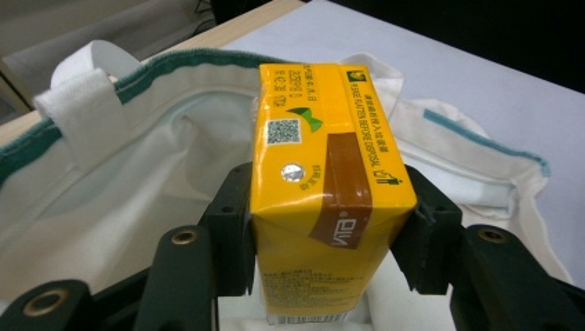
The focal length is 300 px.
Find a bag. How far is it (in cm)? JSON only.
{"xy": [115, 170], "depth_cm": 13.7}
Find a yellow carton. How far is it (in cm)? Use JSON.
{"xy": [334, 199], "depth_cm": 7.5}
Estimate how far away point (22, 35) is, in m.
1.063
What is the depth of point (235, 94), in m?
0.180
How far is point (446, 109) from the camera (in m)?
0.248
